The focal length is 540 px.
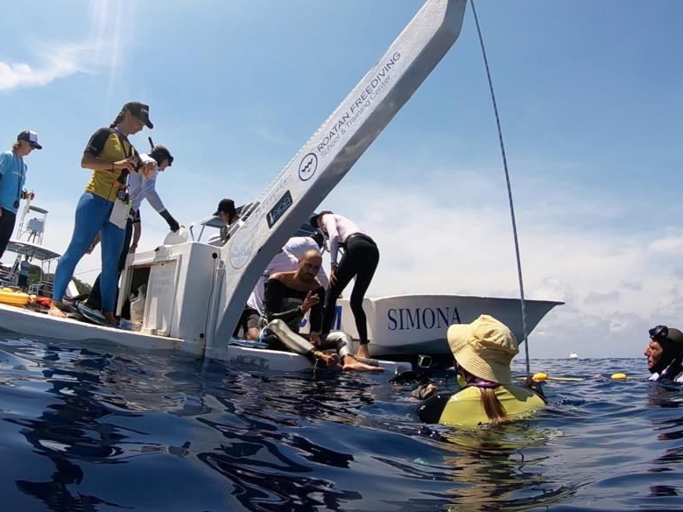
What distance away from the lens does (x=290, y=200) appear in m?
4.31

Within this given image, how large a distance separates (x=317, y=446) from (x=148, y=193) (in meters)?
4.98

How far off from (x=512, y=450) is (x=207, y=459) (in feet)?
4.60

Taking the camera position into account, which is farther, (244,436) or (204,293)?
(204,293)

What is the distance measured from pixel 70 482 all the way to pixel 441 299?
5506mm

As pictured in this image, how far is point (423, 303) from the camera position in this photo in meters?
6.67

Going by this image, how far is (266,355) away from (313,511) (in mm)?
3322

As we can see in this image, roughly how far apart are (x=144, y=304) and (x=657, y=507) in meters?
5.02

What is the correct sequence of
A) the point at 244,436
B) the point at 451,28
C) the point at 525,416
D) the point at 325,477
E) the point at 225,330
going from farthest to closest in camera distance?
the point at 225,330, the point at 451,28, the point at 525,416, the point at 244,436, the point at 325,477

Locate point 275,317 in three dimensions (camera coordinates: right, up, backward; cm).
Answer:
(-66, -62, -537)

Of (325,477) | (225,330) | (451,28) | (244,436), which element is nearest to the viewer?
(325,477)

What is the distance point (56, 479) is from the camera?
4.87 feet

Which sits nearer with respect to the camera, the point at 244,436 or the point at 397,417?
the point at 244,436

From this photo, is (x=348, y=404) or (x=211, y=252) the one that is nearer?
(x=348, y=404)

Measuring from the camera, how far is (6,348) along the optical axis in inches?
135

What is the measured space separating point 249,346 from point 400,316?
2.27m

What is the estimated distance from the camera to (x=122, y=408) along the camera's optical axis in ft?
7.85

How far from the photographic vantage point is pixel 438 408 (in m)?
2.91

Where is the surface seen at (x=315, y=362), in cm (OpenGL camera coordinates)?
(-25, -101, -508)

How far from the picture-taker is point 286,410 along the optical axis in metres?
2.98

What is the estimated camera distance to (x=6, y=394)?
90.6 inches

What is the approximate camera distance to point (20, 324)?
410 centimetres

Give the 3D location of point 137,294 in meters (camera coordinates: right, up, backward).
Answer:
(-2.43, -0.46, -6.33)
